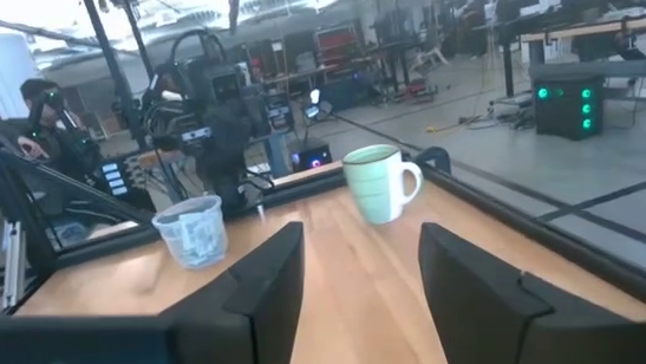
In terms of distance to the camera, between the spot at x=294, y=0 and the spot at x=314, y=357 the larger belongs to the spot at x=294, y=0.
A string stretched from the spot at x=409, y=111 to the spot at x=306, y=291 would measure 4.86 m.
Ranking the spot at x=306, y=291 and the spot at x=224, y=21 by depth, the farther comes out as the spot at x=224, y=21.
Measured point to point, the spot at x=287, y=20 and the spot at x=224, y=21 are 0.89 m apart.
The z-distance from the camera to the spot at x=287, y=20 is 4.73 m.
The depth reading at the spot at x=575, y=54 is 3.47 m.
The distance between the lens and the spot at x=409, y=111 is 5.07 m.
